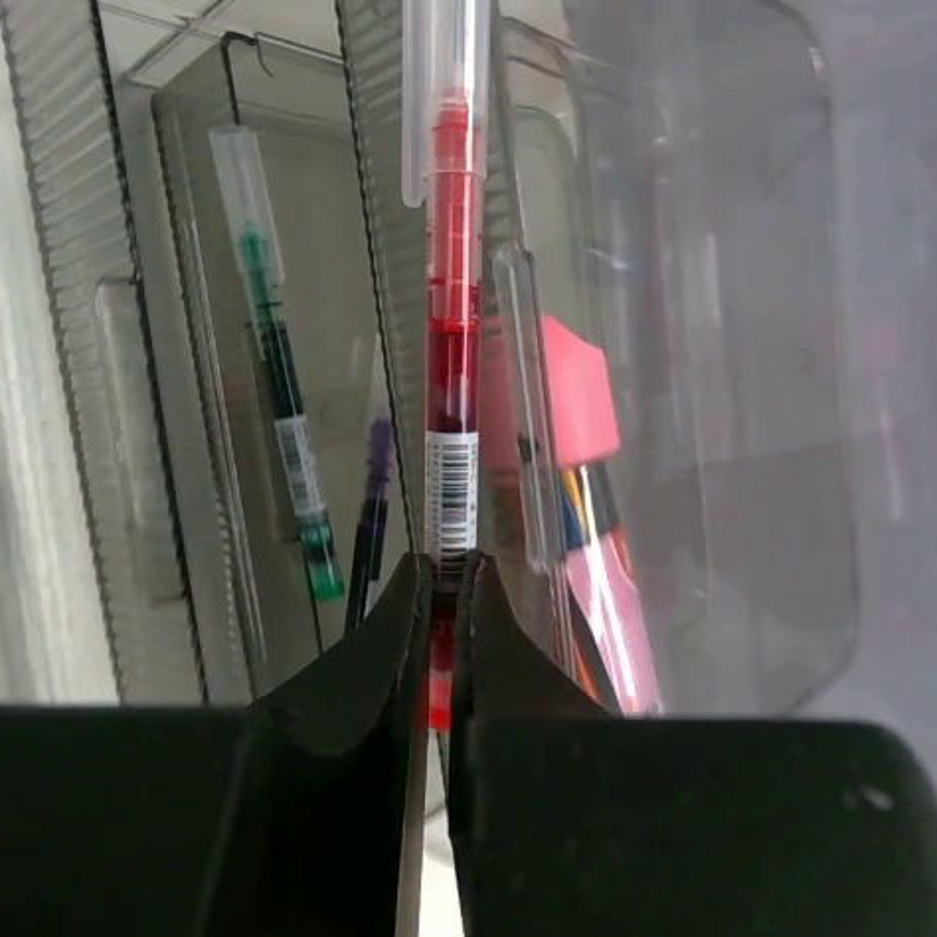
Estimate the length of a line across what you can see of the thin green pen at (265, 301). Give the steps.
True size ≈ 14.2 cm
Edge pixels: (231, 128), (325, 599)
Size in the image = √((325 - 231)² + (599 - 128)²) = 480 px
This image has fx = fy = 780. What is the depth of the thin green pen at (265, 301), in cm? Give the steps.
Depth = focal length · true size / size in the image = 780 · 14.2 / 480 = 23.1 cm
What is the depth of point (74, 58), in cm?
15.9
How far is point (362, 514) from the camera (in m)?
0.252
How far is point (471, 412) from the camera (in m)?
0.137
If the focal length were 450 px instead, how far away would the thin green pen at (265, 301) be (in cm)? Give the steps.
Depth = focal length · true size / size in the image = 450 · 14.2 / 480 = 13.3 cm
